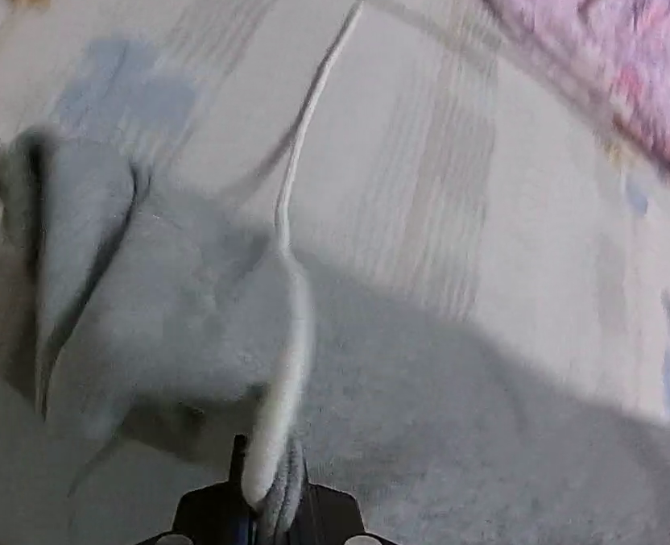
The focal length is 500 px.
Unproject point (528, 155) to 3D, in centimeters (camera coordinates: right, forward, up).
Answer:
(18.4, 43.3, 11.3)

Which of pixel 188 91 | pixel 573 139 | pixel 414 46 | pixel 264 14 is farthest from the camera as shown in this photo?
pixel 573 139

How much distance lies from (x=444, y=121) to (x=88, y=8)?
0.916ft

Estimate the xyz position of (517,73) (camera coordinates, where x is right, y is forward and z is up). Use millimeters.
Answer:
(200, 476, 215)

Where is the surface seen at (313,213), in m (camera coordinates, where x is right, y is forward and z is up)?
(-0.012, 0.292, 0.035)

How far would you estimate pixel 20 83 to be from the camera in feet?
0.759

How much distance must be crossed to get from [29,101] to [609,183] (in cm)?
56.7

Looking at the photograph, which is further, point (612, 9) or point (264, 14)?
point (612, 9)

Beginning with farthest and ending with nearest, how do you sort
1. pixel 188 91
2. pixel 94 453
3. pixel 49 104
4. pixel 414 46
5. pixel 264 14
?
pixel 414 46
pixel 264 14
pixel 188 91
pixel 49 104
pixel 94 453

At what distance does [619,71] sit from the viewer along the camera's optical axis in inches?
19.67

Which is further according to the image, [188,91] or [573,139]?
[573,139]

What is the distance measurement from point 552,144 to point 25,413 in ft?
1.651

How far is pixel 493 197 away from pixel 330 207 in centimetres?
15.8

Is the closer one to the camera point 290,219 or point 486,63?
point 290,219

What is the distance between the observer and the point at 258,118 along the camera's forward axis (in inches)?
11.60

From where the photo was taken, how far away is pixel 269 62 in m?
0.314

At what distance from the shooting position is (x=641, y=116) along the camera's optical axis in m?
0.516

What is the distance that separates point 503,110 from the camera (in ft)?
1.426

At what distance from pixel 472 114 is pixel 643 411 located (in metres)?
0.343

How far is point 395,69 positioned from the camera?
37.4cm

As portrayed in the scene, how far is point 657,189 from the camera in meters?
0.588

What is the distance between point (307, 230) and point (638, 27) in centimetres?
58.2

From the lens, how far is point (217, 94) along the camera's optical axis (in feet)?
0.942
